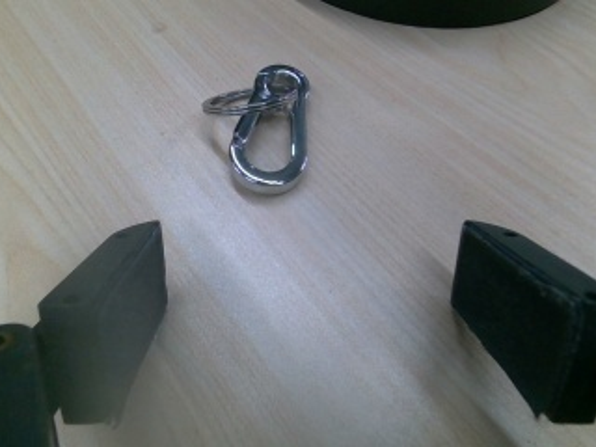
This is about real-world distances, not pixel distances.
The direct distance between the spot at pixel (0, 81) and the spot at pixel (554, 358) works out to 7.1 inches.
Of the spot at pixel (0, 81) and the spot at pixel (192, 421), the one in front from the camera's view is the spot at pixel (192, 421).
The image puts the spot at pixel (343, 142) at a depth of 5.2 inches.
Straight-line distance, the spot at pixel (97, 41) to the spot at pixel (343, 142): 4.1 inches.
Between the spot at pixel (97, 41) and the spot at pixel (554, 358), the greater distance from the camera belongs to the spot at pixel (97, 41).
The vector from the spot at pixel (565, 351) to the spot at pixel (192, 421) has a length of 2.9 inches.
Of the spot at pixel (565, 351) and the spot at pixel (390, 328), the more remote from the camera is the spot at pixel (390, 328).
